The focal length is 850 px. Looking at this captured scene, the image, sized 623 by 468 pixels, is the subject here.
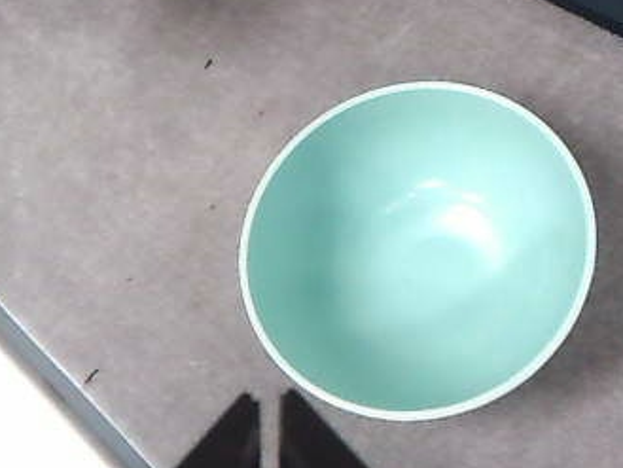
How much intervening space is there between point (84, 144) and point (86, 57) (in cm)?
5.3

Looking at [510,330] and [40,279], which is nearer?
[510,330]

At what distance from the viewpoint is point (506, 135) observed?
11.92 inches

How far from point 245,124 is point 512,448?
0.602ft

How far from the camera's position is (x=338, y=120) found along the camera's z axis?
31.9 centimetres

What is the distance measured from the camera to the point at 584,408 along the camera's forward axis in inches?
12.09

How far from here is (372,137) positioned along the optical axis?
0.330 m

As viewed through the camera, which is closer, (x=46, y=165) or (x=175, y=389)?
(x=175, y=389)

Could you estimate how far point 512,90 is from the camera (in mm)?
359

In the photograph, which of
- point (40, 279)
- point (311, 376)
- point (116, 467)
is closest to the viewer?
point (311, 376)

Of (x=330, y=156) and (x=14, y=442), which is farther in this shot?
(x=14, y=442)

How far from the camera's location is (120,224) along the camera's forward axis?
395 mm

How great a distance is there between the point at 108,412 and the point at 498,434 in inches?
6.34

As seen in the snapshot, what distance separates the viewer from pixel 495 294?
0.324 meters

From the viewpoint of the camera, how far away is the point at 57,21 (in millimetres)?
456

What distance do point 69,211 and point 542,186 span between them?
0.224m

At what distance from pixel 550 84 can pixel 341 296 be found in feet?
0.401

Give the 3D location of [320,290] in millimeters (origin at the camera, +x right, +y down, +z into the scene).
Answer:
(4, 22, 335)

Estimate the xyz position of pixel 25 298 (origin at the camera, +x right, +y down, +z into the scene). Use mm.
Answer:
(-135, 30, 397)

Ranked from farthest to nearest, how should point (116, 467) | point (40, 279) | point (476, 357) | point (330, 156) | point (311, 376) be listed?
point (40, 279), point (116, 467), point (330, 156), point (476, 357), point (311, 376)

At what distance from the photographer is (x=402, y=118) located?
0.323 meters

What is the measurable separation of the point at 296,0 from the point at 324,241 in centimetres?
13.5

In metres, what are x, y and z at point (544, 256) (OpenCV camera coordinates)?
(0.082, 0.008, 0.306)
